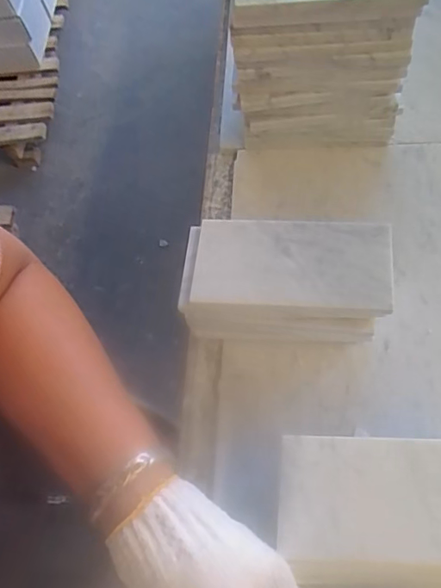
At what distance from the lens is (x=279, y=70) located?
1.402 ft

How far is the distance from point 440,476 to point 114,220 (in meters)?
1.24

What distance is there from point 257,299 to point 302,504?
0.484ft

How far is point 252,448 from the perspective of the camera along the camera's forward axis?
402 millimetres

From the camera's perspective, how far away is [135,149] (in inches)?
58.51

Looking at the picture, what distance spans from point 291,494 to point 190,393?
150mm

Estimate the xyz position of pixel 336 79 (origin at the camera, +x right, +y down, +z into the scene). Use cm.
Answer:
(10.4, -18.8, 43.5)

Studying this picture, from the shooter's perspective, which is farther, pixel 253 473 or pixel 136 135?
pixel 136 135

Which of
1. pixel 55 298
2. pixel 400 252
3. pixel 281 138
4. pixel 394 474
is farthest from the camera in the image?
pixel 281 138

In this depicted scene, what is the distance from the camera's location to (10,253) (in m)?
0.35

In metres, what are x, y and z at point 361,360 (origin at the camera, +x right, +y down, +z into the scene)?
(0.121, 0.057, 0.409)

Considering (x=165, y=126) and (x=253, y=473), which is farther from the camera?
(x=165, y=126)

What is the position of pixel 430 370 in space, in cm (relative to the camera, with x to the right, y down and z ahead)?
(17.8, 6.5, 39.7)

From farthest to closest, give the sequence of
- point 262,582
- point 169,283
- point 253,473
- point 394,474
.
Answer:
1. point 169,283
2. point 253,473
3. point 394,474
4. point 262,582

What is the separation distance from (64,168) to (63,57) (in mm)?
347

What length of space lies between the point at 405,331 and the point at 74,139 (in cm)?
132.2

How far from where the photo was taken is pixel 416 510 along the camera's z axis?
29.8 cm

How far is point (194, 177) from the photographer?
57.04 inches

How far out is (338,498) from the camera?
31.1 cm

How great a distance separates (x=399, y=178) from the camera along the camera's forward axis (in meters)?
0.49

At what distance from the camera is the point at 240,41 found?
0.41 metres

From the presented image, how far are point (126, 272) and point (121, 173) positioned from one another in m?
0.29

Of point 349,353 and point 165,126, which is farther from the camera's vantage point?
point 165,126
